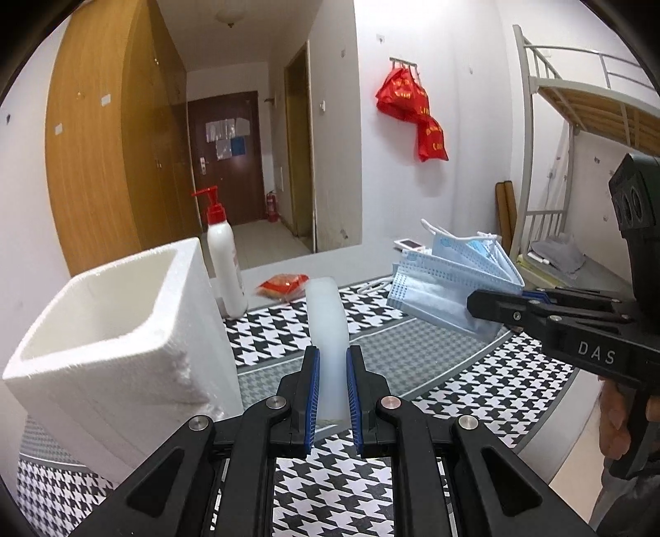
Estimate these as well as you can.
> What depth would a depth sensor at the camera report for pixel (477, 216)?
1.80 m
> What depth would a depth sensor at the camera report for pixel (444, 175)?
1.50 m
> What depth would a depth sensor at the camera report for pixel (414, 255)?
0.17 m
> What depth would a depth sensor at the camera report for pixel (523, 141)?
1.50 m
> What depth would a depth sensor at the camera report for pixel (342, 216)?
1.67 m
> What depth would a depth sensor at the camera report for pixel (481, 225)?
1.87 m
